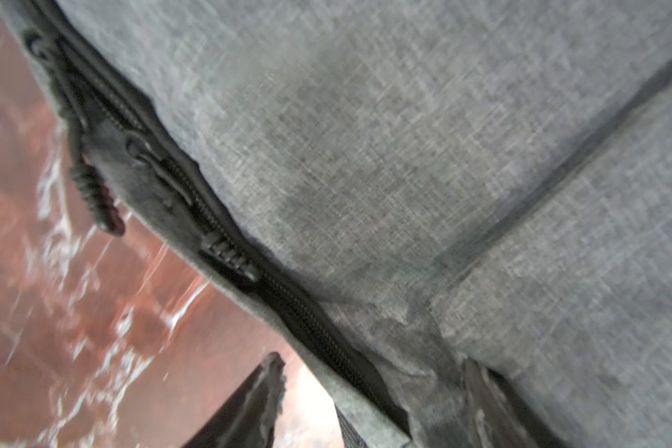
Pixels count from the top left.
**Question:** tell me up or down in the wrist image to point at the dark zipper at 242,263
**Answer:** Up.

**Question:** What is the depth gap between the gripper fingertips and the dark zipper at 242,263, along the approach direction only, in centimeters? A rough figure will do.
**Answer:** 2 cm.

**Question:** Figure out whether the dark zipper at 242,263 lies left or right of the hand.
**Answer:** Left.

